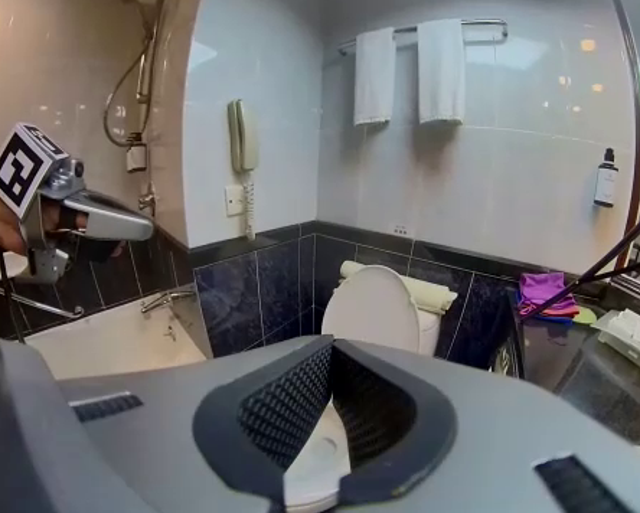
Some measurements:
(1) distance camera point (395,133)
Solution: 664 millimeters
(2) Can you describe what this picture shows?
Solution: It shows a tiled bathroom with a toilet, a bathtub, a wall phone and white towels on a rail, seen past a grey and black gripper in the foreground.
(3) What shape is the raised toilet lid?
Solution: It is a rounded oval.
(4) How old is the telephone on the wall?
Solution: The photo doesn't show how old the telephone is, so I can't tell.
(5) Of point (392,304) and point (368,221), which sits deeper in the scene?
Solution: point (368,221)
(6) Less than 400 millimeters from the camera: is that where point (299,153) is? Answer yes or no.
Solution: no
